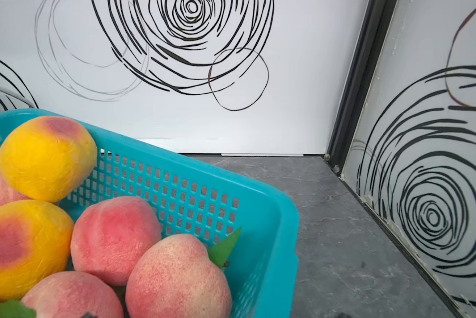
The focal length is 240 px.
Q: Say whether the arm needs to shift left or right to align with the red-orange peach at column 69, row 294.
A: left
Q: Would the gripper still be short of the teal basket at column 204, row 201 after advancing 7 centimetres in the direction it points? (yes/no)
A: yes
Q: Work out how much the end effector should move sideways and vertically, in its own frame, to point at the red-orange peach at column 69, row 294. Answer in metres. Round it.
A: left by 0.09; down by 0.05
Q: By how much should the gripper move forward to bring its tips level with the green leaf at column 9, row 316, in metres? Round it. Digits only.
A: 0.03
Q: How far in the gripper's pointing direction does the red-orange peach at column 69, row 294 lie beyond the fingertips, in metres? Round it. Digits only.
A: 0.04
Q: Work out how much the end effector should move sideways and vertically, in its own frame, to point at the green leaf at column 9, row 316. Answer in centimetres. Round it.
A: left by 13; down by 6
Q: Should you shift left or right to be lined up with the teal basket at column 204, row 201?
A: left
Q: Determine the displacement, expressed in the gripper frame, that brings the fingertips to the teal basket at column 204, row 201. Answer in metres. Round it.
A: left by 0.01; down by 0.05; forward by 0.13
